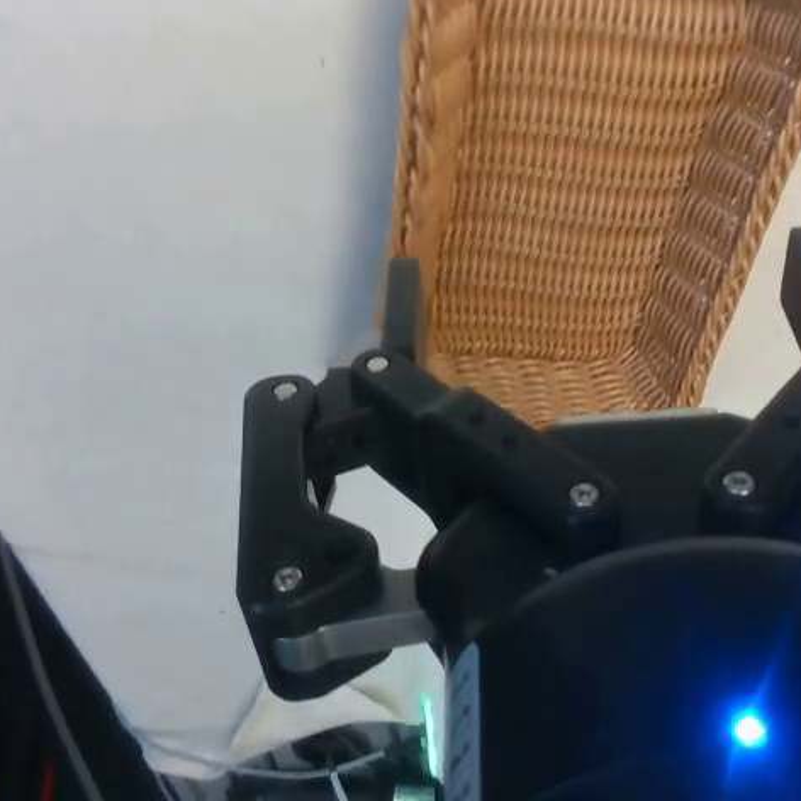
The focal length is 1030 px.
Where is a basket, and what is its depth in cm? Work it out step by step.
Position in the image: (599, 138)
Opposite edges: (394, 205), (774, 205)
Size in pixels = 774 - 394 = 380 px
True size ≈ 18.7 cm
Depth = focal length × true size / size in pixels = 1030 × 18.7 / 380 = 50.7 cm
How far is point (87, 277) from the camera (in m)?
0.59
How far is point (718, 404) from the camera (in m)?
0.69
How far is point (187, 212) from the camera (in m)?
0.56
